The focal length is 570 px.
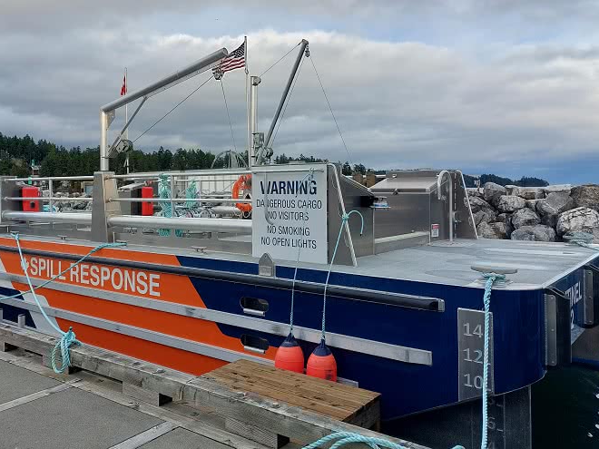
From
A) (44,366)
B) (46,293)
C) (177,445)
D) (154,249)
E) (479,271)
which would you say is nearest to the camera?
(177,445)

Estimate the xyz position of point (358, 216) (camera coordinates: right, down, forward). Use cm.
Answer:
(46, -6, 449)

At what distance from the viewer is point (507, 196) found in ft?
58.1

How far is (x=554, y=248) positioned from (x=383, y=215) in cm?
165

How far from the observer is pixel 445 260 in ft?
15.1

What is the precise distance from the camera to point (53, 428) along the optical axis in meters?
3.24

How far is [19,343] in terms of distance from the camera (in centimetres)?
461

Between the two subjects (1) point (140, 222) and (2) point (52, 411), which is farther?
(1) point (140, 222)

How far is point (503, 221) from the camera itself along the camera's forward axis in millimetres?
17013

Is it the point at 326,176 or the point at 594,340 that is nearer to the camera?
the point at 326,176

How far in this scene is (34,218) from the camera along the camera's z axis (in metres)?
6.77

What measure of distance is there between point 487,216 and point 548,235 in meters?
2.32

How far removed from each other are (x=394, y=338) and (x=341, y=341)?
403 millimetres

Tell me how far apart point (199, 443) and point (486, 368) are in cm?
164

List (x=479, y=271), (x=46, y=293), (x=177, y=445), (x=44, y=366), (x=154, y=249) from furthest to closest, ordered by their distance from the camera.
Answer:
(x=46, y=293)
(x=154, y=249)
(x=44, y=366)
(x=479, y=271)
(x=177, y=445)

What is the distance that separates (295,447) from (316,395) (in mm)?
458

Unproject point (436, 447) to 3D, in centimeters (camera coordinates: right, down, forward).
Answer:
(89, 146, 376)

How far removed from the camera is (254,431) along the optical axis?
3.09 metres

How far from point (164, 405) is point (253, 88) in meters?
5.90

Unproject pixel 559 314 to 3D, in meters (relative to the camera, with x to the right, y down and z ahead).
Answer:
(1.56, 0.54, 3.48)

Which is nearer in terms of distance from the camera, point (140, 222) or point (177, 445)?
point (177, 445)

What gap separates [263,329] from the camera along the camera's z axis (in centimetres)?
432

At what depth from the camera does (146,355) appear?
5355 mm
